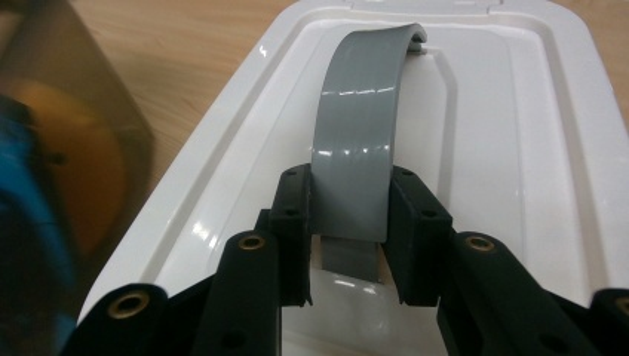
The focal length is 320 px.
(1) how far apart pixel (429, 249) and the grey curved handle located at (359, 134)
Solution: They're about 1.6 inches apart.
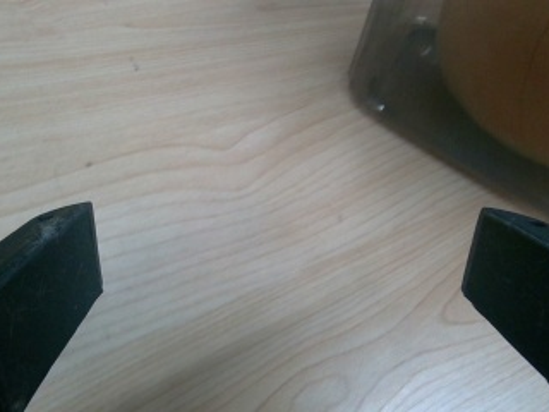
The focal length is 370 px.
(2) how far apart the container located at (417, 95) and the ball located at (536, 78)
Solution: They're about 3.2 inches apart.
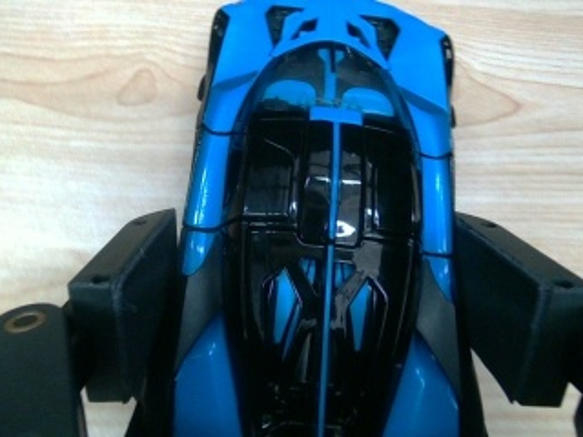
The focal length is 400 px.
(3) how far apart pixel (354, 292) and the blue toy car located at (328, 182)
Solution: They're about 0.9 inches apart.
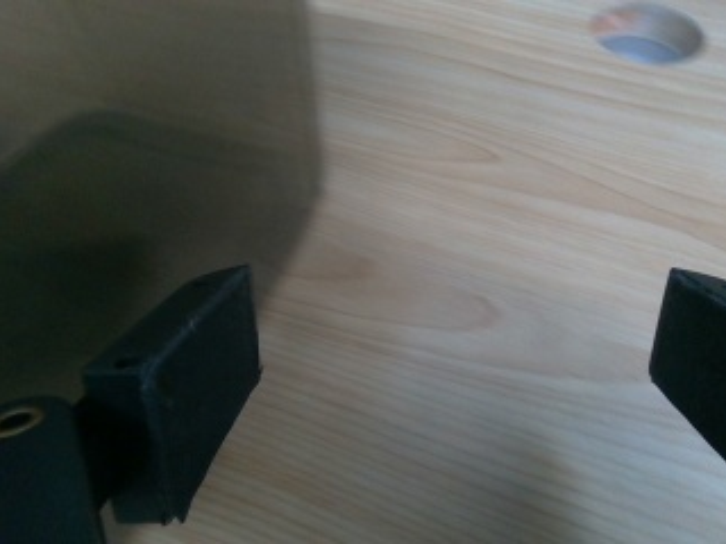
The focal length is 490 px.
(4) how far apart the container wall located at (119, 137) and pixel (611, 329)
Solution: They're about 7.6 inches apart.
